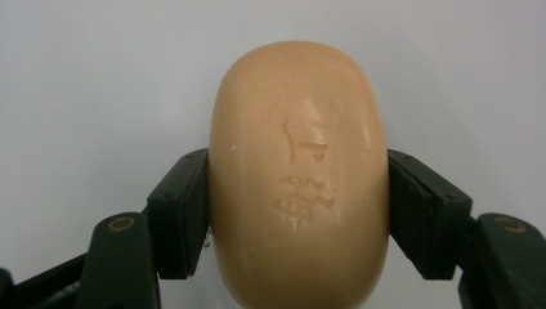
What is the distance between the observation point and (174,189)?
7.0 cm

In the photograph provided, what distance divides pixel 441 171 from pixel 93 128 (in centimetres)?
17.5

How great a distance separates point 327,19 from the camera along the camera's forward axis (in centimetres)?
15.4

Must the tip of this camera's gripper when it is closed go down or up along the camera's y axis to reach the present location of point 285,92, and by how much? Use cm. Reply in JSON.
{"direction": "up", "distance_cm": 2.5}

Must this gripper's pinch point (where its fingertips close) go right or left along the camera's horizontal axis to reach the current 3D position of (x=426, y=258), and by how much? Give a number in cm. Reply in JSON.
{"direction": "right", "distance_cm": 3.1}

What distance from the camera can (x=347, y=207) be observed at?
0.257 feet

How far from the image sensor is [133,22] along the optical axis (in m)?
0.15

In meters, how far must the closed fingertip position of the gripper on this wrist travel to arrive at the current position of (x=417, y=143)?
0.07

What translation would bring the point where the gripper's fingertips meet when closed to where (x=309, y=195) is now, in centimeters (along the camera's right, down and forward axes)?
(0.1, 0.5, -3.5)

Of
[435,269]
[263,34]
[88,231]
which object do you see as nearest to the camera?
[435,269]

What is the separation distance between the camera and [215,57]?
14.6 cm

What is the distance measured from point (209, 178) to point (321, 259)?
0.04 m

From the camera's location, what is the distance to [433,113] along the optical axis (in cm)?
14.7

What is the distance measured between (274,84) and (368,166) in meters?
0.04

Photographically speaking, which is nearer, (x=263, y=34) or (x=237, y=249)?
(x=237, y=249)

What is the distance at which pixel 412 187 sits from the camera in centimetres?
7.6

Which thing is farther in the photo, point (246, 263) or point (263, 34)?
point (263, 34)

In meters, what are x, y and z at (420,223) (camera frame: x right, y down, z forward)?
(0.039, 0.018, 0.074)

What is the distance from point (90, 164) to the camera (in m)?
0.13

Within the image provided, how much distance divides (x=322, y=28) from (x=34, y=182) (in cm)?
16.3

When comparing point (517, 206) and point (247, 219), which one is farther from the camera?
point (517, 206)

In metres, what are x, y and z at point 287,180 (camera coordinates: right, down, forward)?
(0.004, 0.007, 0.078)

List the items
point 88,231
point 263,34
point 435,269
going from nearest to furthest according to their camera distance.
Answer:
point 435,269 → point 88,231 → point 263,34

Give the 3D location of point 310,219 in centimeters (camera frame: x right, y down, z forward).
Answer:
(1.0, 1.8, 7.6)

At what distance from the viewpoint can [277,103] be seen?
0.08m

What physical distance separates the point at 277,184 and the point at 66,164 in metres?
0.11

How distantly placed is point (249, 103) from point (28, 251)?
12.6 cm
